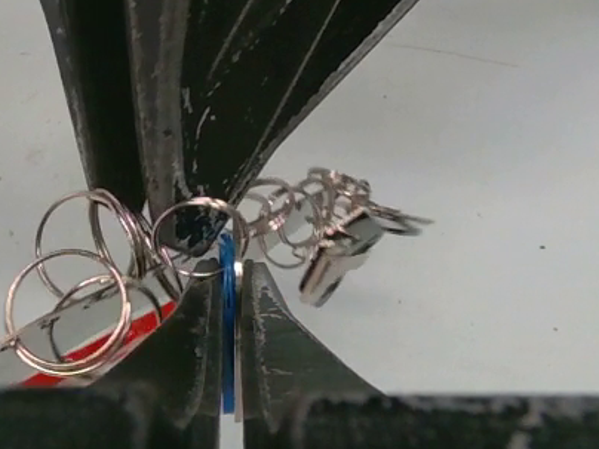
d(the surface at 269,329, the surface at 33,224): 42.9 cm.
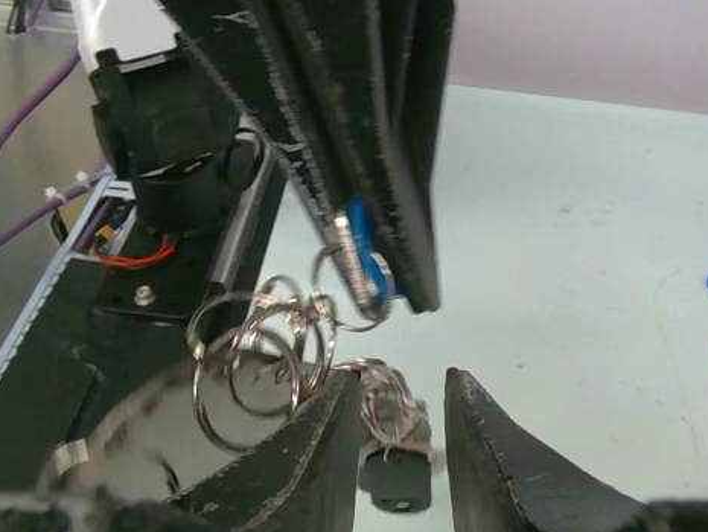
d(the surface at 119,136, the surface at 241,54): 32.8 cm.
